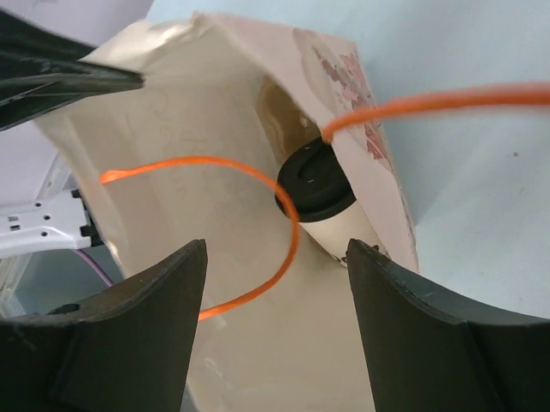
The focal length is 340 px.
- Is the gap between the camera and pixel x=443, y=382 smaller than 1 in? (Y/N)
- N
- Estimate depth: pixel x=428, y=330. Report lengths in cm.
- 6.9 cm
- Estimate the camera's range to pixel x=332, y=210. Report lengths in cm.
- 26.6 cm
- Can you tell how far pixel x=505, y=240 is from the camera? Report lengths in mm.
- 334 mm
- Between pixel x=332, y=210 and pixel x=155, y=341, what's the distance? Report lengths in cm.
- 19.6 cm
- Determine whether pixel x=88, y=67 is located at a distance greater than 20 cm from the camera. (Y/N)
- N
